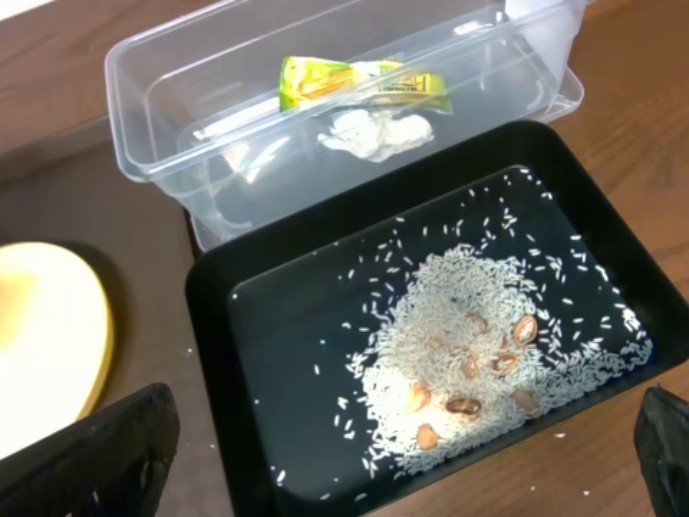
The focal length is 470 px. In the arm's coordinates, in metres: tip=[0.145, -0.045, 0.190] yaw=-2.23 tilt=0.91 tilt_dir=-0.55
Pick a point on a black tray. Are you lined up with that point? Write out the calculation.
Black tray: at (272, 300)
Going straight down, the gripper lands at: (446, 470)
Offset right in the picture: about -0.120 m
Offset up in the picture: about 0.109 m
Picture right, in the arm's axes = (cos(yaw), sin(yaw)) = (cos(-2.23), sin(-2.23)) = (-0.612, -0.790)
Picture up, in the arm's axes = (-sin(yaw), cos(yaw)) = (0.790, -0.612)
Move = offset right * picture right + offset up * picture up = -0.120 * (-0.612, -0.790) + 0.109 * (0.790, -0.612) = (0.160, 0.028) m
New position = tip + move = (0.145, -0.045) + (0.160, 0.028) = (0.305, -0.017) m
Length of the move = sqrt(0.160^2 + 0.028^2) = 0.162 m
Lined up (within 0.02 m)? 0.162 >= 0.02, so no
